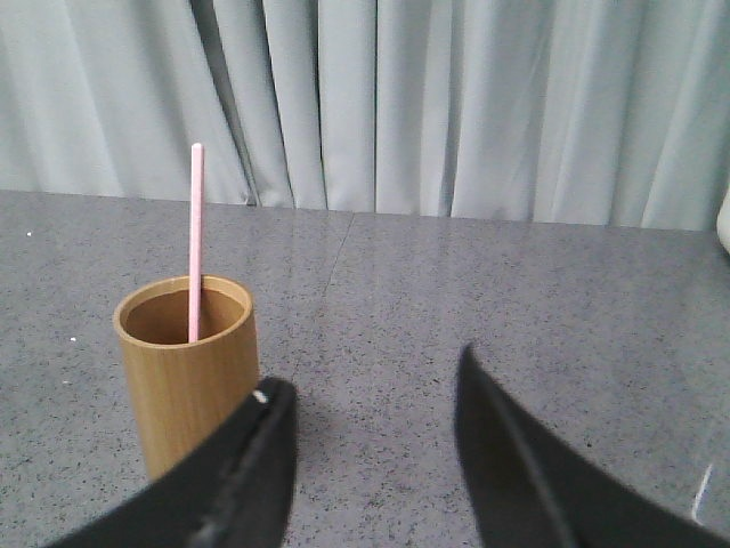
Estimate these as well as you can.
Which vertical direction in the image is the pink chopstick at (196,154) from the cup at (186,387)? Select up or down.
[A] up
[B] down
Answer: A
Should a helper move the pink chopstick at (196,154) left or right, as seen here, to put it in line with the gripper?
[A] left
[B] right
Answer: B
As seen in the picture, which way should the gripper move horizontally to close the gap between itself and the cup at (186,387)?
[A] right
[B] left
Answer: B
